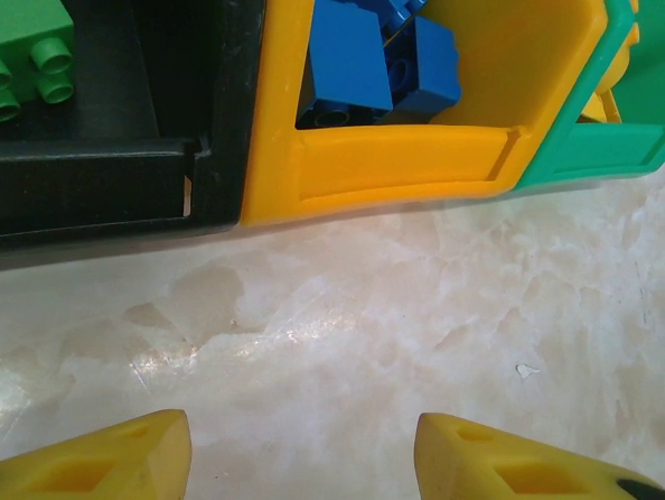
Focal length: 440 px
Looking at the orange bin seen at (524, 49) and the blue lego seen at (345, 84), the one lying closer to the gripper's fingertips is the blue lego.
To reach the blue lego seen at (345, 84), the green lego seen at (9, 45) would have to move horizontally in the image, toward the right.
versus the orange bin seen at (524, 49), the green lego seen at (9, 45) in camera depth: closer
